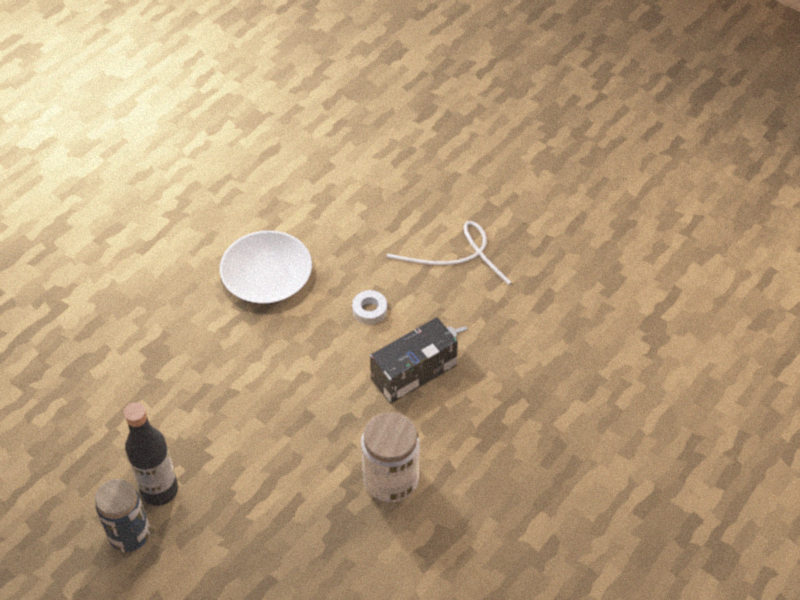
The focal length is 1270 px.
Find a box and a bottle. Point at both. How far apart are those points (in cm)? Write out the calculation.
Box: pixel (413, 360), depth ≈ 205.0 cm
Bottle: pixel (149, 458), depth ≈ 186.5 cm
Gap across the image ≈ 41.2 cm
Depth gap = 205.0 - 186.5 = 18.5 cm
Straight-line distance = √(gap across the image² + depth gap²) = √(41.2² + 18.5²) = 45.2 cm
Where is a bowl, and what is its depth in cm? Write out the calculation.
Position in the image: (265, 266)
Edge pixels: (220, 267), (310, 267)
Size in the image = 310 - 220 = 90 px
Real size ≈ 15.7 cm
Depth = focal length · real size / size in the image = 1270 · 15.7 / 90 = 221.5 cm
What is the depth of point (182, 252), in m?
2.28
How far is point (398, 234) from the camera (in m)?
2.30
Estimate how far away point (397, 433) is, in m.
1.90
